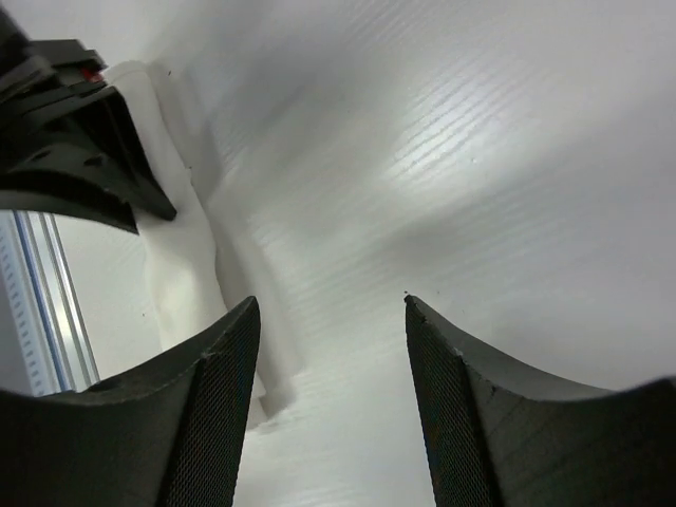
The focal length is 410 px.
| camera depth of the surface at [646, 187] (m) | 0.149 |
| camera depth of the surface at [491, 340] (m) | 0.181 |
| camera depth of the surface at [209, 64] (m) | 0.264 |
| camera depth of the surface at [117, 41] (m) | 0.315 |
| camera depth of the surface at [620, 185] (m) | 0.153 |
| camera depth of the surface at [319, 350] (m) | 0.230 |
| the surface at [348, 238] observed depth (m) | 0.217 |
